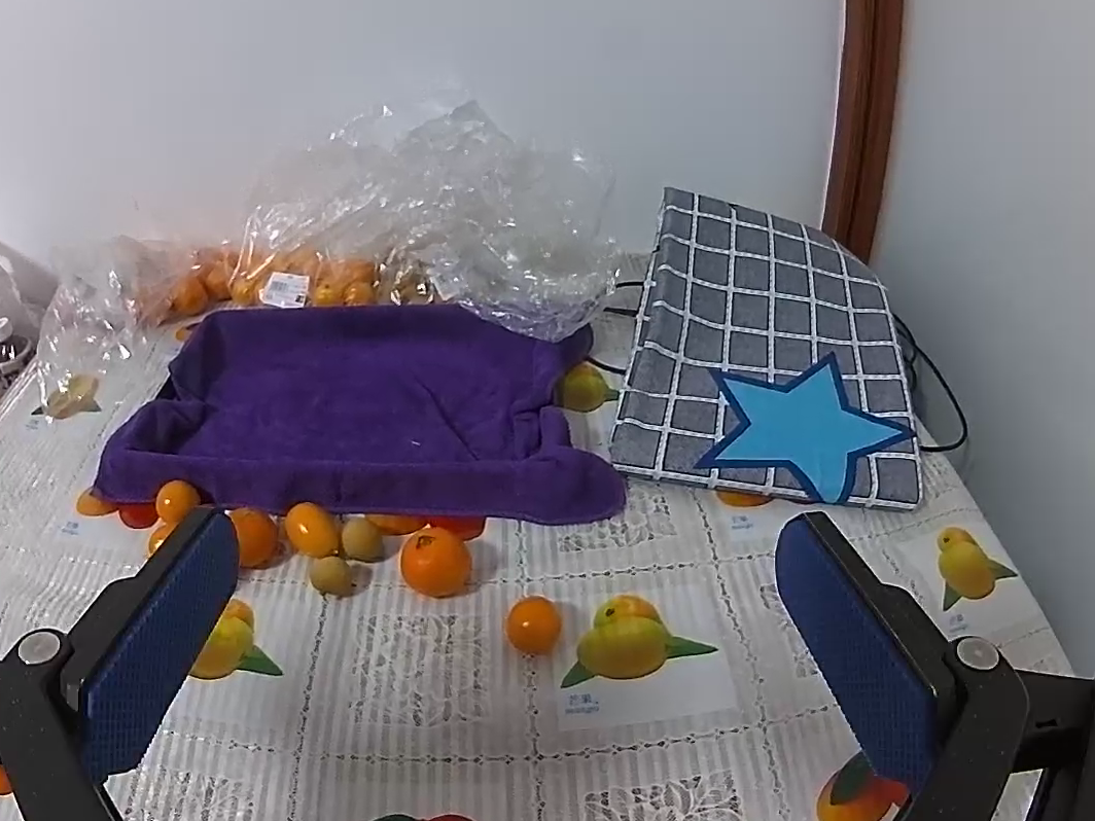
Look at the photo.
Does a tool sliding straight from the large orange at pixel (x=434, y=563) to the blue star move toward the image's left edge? no
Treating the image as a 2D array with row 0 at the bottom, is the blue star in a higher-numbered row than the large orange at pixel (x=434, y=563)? yes
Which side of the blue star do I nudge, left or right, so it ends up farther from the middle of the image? left
